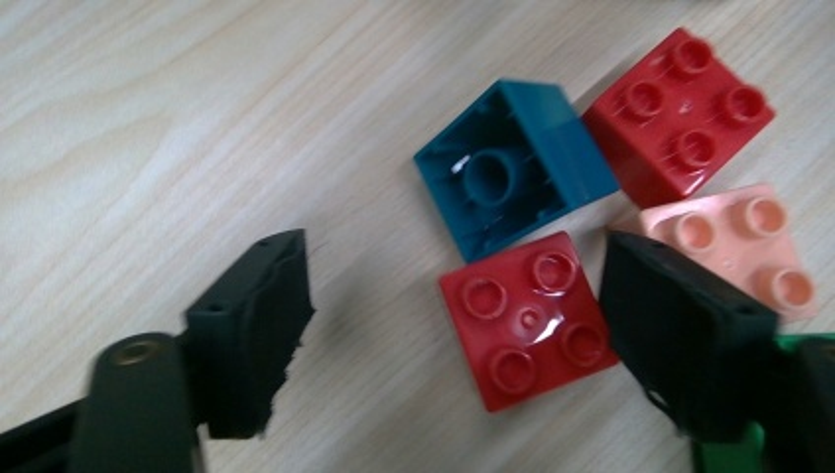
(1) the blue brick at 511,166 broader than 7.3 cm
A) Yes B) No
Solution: B
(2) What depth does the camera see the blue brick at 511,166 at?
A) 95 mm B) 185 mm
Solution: A
